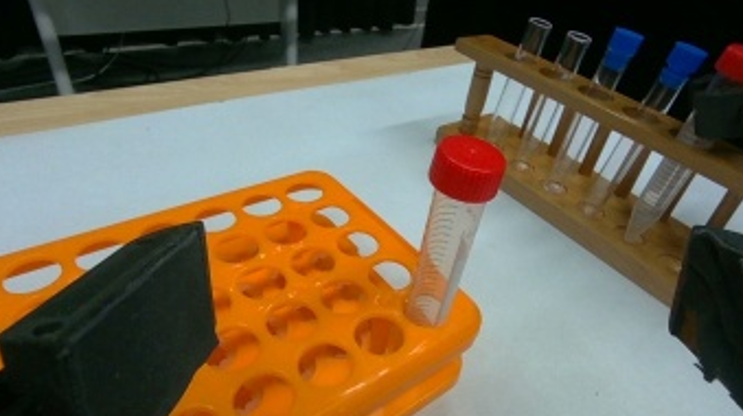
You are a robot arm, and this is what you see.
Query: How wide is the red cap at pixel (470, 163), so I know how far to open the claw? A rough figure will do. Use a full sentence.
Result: The span of the red cap at pixel (470, 163) from edge to edge is 2 cm.
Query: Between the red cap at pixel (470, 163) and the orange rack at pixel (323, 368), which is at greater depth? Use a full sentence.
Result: Between the red cap at pixel (470, 163) and the orange rack at pixel (323, 368), the greater distance from the camera belongs to the orange rack.
